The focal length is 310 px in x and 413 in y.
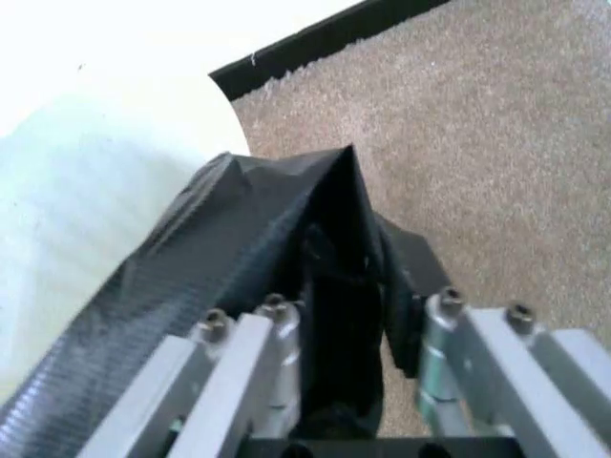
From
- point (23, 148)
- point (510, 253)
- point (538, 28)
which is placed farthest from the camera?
point (538, 28)

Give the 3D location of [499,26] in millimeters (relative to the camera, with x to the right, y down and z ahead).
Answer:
(316, -247, 490)

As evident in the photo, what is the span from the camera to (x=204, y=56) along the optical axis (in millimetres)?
517

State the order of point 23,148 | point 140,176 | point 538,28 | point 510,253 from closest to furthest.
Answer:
point 23,148
point 140,176
point 510,253
point 538,28

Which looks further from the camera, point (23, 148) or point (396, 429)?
point (396, 429)

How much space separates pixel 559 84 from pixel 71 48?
2.347 ft

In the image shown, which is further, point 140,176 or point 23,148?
point 140,176

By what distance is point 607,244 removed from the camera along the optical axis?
359 mm

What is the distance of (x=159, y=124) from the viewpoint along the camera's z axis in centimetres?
26.7

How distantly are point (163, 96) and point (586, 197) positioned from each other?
0.484m

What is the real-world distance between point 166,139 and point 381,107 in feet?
1.120

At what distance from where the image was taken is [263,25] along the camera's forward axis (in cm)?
50.0

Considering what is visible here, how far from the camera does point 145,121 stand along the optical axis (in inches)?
10.46

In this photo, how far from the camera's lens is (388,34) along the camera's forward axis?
53.8cm

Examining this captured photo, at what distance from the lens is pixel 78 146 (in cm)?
26.4

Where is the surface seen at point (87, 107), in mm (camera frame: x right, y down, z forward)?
(-174, -76, 249)

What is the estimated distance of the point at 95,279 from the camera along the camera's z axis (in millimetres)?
319

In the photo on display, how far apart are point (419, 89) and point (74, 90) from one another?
449 millimetres

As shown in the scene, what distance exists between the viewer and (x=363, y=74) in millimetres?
524

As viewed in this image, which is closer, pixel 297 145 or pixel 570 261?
pixel 570 261

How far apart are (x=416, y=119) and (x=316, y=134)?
0.513 feet

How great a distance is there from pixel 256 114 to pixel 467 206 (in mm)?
359

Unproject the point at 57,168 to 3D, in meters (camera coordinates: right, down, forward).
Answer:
(-0.211, -0.041, 0.264)
